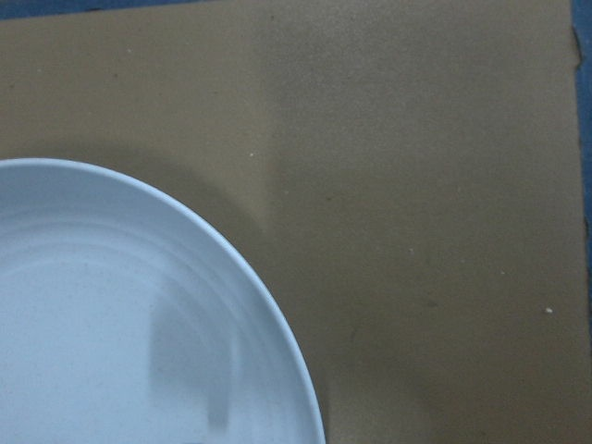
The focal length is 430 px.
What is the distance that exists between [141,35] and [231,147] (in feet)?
0.226

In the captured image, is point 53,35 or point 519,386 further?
point 53,35

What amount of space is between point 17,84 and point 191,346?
0.148m

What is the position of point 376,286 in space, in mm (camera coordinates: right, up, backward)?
(32, -26, -172)

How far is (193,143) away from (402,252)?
100mm

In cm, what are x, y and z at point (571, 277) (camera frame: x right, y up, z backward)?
(10.5, -2.2, -16.3)

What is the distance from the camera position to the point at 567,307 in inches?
6.39

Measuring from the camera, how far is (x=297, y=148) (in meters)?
0.181

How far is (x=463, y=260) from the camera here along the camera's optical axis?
0.553 ft

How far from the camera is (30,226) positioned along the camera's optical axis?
18.1 centimetres

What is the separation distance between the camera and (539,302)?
0.164 metres

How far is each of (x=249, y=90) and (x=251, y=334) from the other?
10.3cm

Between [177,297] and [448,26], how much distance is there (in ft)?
0.519

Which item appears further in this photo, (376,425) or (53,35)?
(53,35)

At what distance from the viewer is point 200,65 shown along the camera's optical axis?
0.190 m

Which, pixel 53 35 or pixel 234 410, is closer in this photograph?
pixel 234 410

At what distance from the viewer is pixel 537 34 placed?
17.2 centimetres

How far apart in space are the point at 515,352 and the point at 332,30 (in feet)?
0.492

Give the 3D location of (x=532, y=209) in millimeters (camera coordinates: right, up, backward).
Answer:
(92, 4, -167)

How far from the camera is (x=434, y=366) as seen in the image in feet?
0.547

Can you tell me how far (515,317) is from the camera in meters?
0.164
